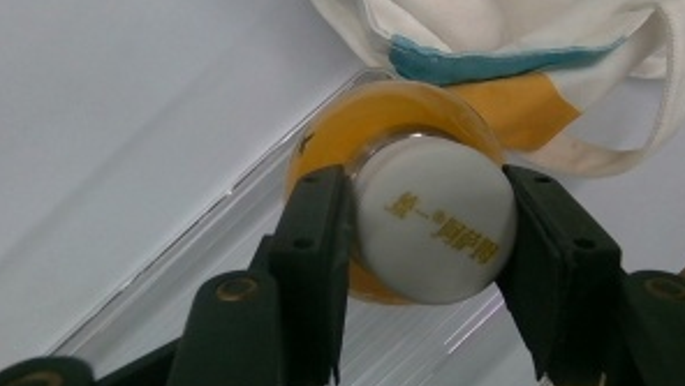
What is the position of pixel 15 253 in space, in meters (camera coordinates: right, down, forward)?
(-0.172, 0.031, 0.275)

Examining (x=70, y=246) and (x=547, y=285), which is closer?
(x=547, y=285)

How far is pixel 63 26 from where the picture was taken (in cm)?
26.1

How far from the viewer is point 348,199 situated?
9.5 cm

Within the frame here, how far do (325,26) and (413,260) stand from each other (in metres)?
0.20

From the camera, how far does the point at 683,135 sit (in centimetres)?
28.0

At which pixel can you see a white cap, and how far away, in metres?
(436, 232), 0.091 metres

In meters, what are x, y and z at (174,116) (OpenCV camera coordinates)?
(-0.088, -0.041, 0.269)

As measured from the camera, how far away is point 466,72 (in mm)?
186

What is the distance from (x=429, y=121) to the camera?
12.5 centimetres

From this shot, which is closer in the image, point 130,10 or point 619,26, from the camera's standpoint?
point 619,26

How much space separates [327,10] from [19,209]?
192 mm

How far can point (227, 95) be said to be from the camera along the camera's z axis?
10.60 inches

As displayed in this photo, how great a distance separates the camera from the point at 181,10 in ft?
0.86

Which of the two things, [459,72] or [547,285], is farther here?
[459,72]

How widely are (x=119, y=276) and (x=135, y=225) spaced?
1.15 inches

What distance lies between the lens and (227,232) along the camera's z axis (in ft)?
0.91

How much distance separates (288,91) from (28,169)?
0.14 m
